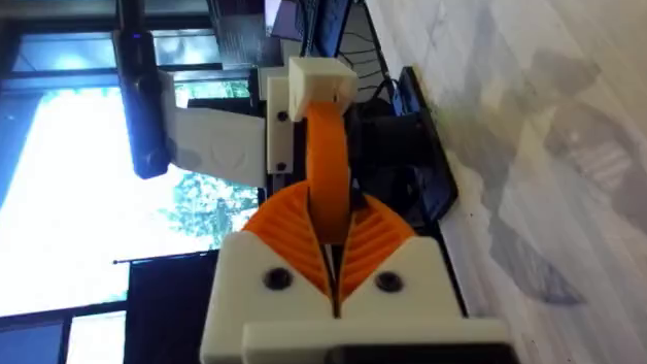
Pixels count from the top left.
From the viewpoint of this photo, the point at (622, 73) is 20.3 centimetres away.
The distance from the camera to the point at (402, 64) is 52.6 centimetres.
The estimated distance from the point at (440, 171) to the point at (163, 52) is 303.9 centimetres.
Measured from the camera, the farther of the point at (477, 74) and the point at (163, 52) is the point at (163, 52).
Of the point at (440, 171) and the point at (35, 121), the one nearer the lens is the point at (440, 171).
From the viewpoint of this photo, the point at (129, 310) is 180.7 centimetres away.
The 3D distance between the point at (129, 310) and the point at (477, 74) comes to 194.5 centimetres.
